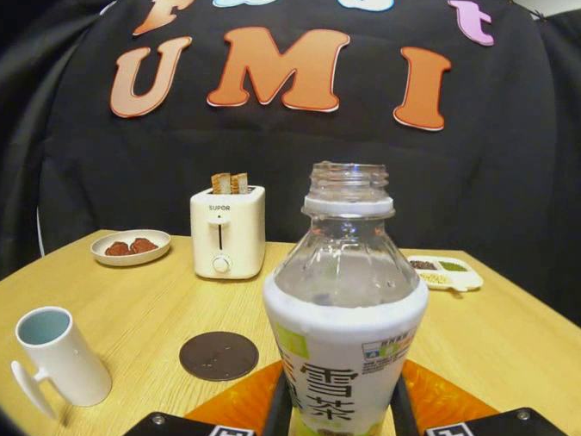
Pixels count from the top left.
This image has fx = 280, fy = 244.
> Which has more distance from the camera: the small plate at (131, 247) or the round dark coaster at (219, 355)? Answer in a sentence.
For the round dark coaster at (219, 355) versus the small plate at (131, 247), the deeper object is the small plate.
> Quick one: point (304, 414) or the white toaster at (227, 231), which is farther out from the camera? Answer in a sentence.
Of the white toaster at (227, 231) and point (304, 414), the one sitting further away is the white toaster at (227, 231).
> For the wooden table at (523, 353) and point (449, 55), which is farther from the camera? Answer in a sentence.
When the wooden table at (523, 353) and point (449, 55) are compared by camera distance, the farther is point (449, 55).
